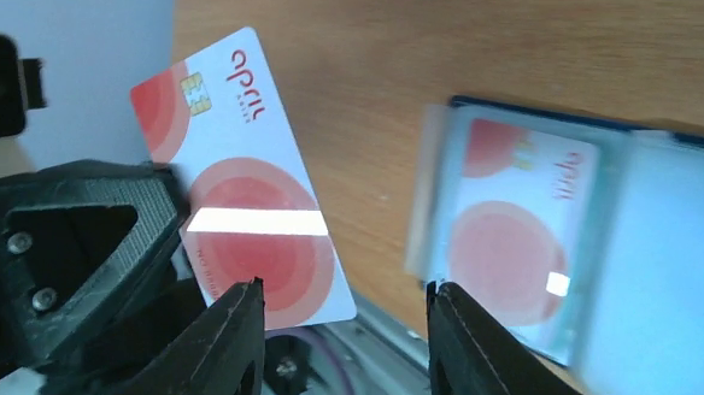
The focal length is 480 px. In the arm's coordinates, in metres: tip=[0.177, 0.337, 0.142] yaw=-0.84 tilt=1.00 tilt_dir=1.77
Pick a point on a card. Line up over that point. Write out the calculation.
Card: pixel (210, 113)
Going straight down, the gripper lands at: (617, 233)
Offset right in the image ≈ -0.058 m
Offset up in the image ≈ 0.040 m
Image right, in the arm's axes = (cos(yaw), sin(yaw)) = (cos(-0.84), sin(-0.84)) = (0.667, -0.745)
Image up, in the arm's axes = (-sin(yaw), cos(yaw)) = (0.745, 0.667)
Move = offset right × image right + offset up × image up = -0.058 × (0.667, -0.745) + 0.040 × (0.745, 0.667) = (-0.009, 0.070) m
Goal = tip + move = (0.177, 0.337) + (-0.009, 0.070) = (0.168, 0.407) m
Length of the move = √((-0.009)² + 0.070²) = 0.071 m
Lined up before moving (within 0.02 m)? 0.071 ≥ 0.02, so no
